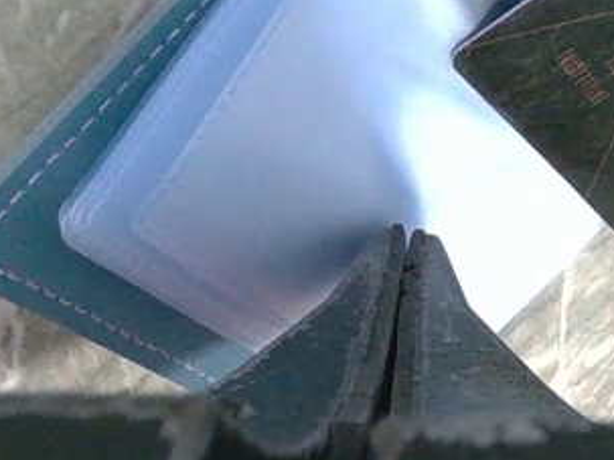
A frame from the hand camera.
Question: How far is the surface at (268, 187) from me, looking through this camera in centimeters? Return JSON.
Answer: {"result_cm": 13.8}

Question: What is the depth value of the surface at (302, 311) in centimeters? Return JSON.
Answer: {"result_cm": 15.6}

Question: Is the surface at (114, 384) more distant from the camera than 8 centimeters? Return JSON.
Answer: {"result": true}

Question: how far is it the surface at (302, 311) to the surface at (213, 230)
(Unit: centimeters) Return JSON.
Answer: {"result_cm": 2.7}

